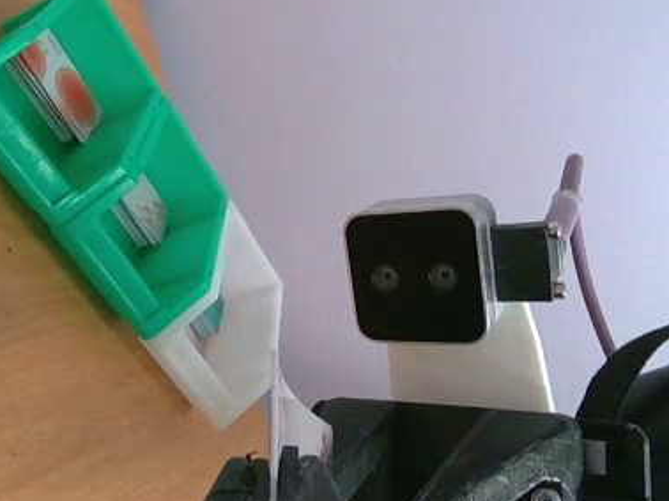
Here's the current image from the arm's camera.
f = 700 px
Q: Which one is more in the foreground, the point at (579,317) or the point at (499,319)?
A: point at (499,319)
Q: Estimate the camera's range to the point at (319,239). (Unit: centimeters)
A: 81.3
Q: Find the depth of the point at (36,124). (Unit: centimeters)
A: 52.6
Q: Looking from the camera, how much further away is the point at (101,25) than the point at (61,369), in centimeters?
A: 8.4
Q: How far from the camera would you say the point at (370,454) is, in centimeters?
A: 19.5
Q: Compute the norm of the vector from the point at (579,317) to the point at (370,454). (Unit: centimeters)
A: 59.2
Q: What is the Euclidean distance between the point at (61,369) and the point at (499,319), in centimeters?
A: 35.9
